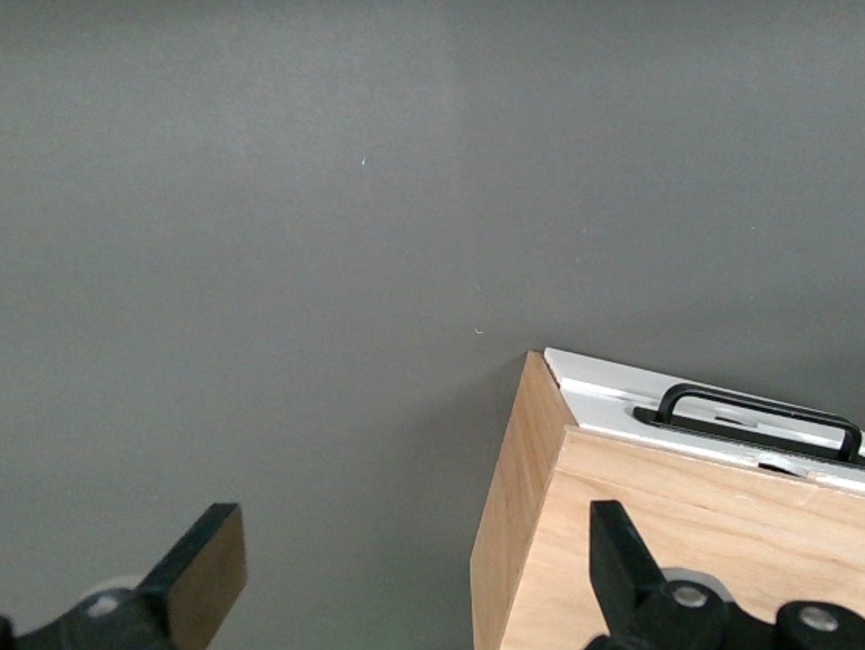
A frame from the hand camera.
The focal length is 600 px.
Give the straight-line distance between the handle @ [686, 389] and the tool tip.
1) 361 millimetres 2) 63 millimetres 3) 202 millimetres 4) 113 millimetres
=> 1
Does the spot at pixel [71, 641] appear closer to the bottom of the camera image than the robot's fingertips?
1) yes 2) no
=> 1
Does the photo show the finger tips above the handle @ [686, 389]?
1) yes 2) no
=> 2
